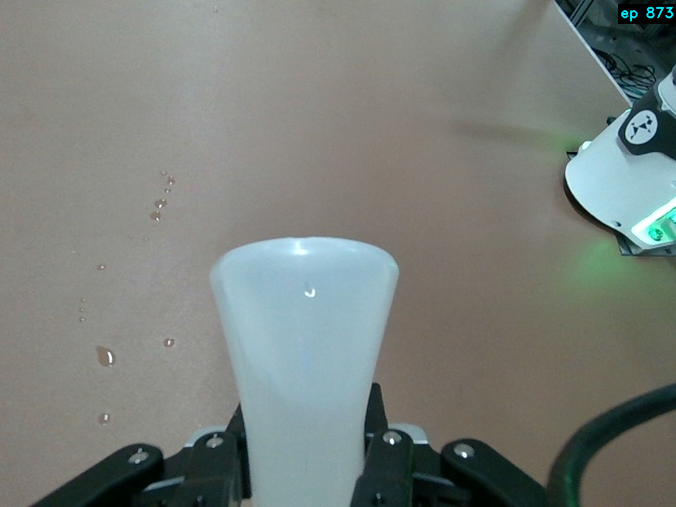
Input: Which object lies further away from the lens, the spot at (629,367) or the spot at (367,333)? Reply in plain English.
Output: The spot at (629,367), it's more distant.
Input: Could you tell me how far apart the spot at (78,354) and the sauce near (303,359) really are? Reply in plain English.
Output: Roughly 29.3 cm.
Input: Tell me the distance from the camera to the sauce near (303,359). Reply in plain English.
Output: Roughly 12.2 cm.
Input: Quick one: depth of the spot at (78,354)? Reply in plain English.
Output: Estimated at 32.9 cm.
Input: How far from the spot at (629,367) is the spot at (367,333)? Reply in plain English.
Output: Best guess: 42.9 cm.
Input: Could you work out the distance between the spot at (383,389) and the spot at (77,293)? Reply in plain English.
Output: I get 28.2 cm.
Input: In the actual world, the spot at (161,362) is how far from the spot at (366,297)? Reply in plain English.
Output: Roughly 26.4 cm.
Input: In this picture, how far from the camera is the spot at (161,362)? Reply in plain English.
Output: It's 33.8 cm away.
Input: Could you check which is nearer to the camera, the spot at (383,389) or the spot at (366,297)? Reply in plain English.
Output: Looks like the spot at (366,297).
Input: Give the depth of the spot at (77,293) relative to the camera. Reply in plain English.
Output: It's 35.5 cm away.
